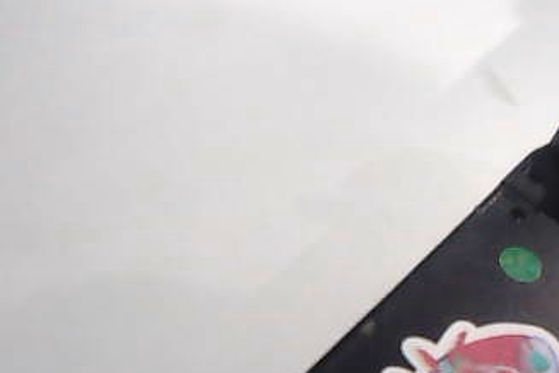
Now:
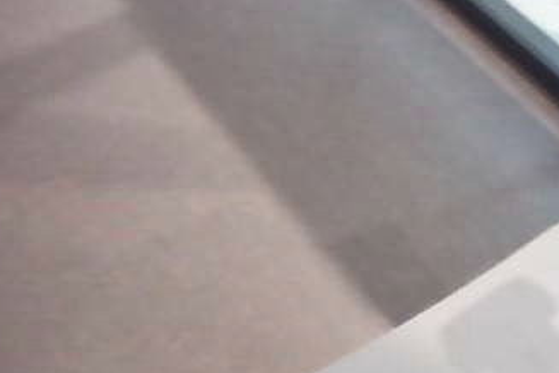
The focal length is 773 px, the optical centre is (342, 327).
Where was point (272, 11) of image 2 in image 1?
out of view
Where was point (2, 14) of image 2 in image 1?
out of view
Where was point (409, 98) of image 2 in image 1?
out of view
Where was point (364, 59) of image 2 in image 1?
out of view
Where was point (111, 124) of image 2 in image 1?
out of view
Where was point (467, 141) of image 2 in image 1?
out of view
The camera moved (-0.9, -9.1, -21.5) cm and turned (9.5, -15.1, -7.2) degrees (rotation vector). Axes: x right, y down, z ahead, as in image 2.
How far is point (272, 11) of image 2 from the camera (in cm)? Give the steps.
Same point in image 1: out of view, so can't triangulate
Estimated depth ≈ 188.5 cm
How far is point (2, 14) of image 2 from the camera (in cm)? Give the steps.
Same point in image 1: out of view, so can't triangulate
Estimated depth ≈ 175.2 cm
